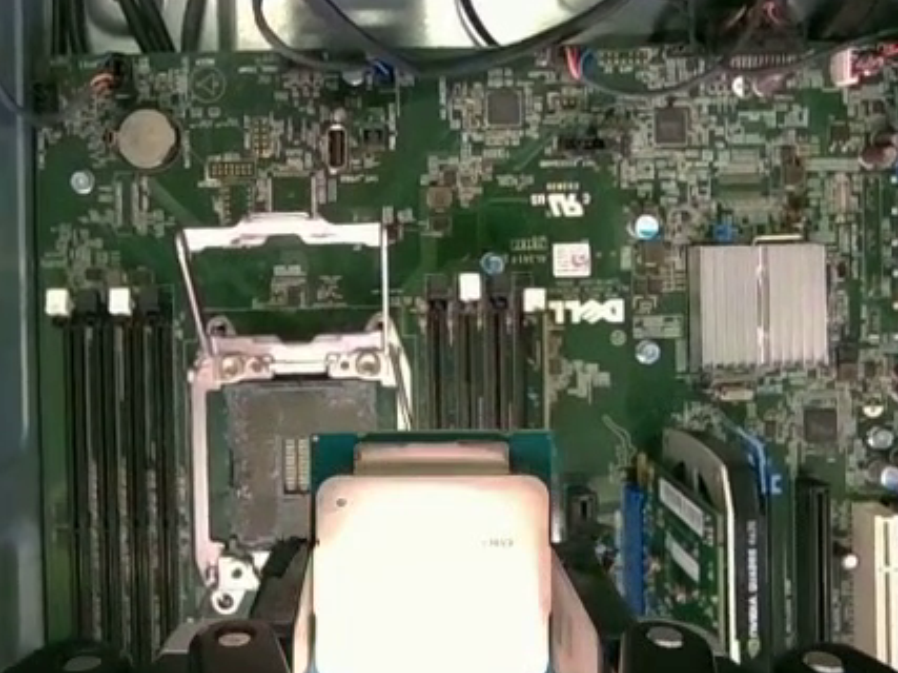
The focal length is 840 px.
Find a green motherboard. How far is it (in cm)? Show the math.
Location: (547, 211)
Edge pixels: (40, 357), (887, 376)
Size in the image = sqrt((887 - 40)**2 + (376 - 357)**2) = 847 px
Physical size ~ 29.7 cm
Distance = focal length * physical size / size in the image = 840 * 29.7 / 847 = 29.5 cm
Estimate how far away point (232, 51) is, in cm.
29.0
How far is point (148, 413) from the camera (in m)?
0.288
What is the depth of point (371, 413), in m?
0.288
